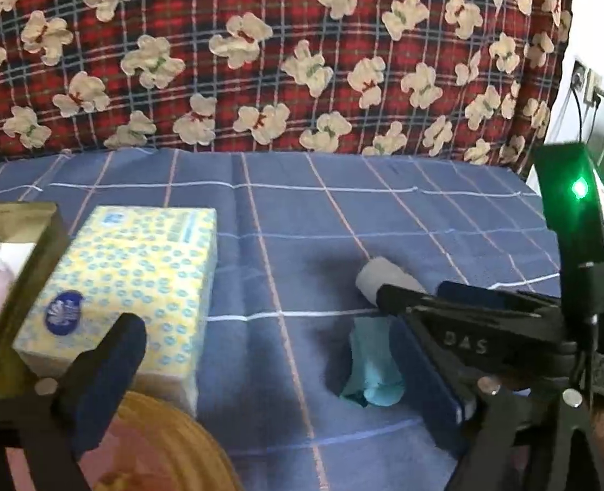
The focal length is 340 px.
Question: What is the depth value of the spot at (407, 412)?
Answer: 17.6 centimetres

Question: depth of the spot at (193, 234)
Answer: 19.2 centimetres

Question: Say the depth of the spot at (242, 105).
Answer: 40.3 centimetres

Question: Figure out whether the spot at (355, 167) or the spot at (366, 299) is nearer the camera.
Answer: the spot at (366, 299)

Question: Is the spot at (492, 38) farther from the camera than the spot at (487, 323), or is it the other way around?
Answer: the spot at (492, 38)

